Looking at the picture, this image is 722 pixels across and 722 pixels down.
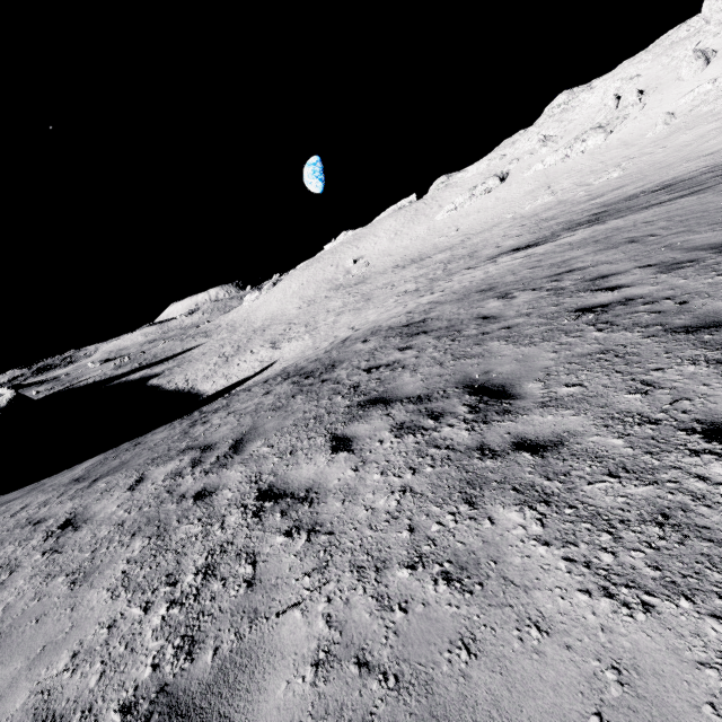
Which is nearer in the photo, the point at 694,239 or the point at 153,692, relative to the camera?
the point at 153,692

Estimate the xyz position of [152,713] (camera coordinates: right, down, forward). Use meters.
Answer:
(-1.24, 2.11, 2.16)

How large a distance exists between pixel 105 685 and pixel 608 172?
169 feet

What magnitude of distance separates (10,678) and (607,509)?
4661 mm

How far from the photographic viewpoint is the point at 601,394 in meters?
3.52

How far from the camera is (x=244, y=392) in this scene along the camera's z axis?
13141 millimetres

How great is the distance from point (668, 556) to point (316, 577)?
7.15 ft

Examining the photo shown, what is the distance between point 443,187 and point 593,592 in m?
86.6

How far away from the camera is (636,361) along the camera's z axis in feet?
12.6

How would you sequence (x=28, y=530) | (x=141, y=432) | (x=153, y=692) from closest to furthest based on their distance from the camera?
(x=153, y=692)
(x=28, y=530)
(x=141, y=432)

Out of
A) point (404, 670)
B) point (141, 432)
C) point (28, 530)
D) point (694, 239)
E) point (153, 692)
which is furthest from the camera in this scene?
point (141, 432)

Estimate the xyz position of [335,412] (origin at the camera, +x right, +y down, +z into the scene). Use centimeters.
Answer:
(-41, 83, 586)

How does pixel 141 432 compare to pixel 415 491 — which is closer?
pixel 415 491

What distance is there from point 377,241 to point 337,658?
249 feet

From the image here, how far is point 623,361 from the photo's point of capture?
3.94 meters

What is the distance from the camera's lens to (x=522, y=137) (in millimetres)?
66125

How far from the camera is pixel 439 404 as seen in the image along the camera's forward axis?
4.62 meters

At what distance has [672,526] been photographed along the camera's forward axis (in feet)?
6.77

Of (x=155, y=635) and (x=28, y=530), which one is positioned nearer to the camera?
(x=155, y=635)

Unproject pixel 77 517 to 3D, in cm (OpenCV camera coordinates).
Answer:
(-458, 252, 583)

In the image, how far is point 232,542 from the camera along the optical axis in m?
3.50

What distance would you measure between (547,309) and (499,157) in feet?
249

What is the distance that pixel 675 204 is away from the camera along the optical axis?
46.2 ft
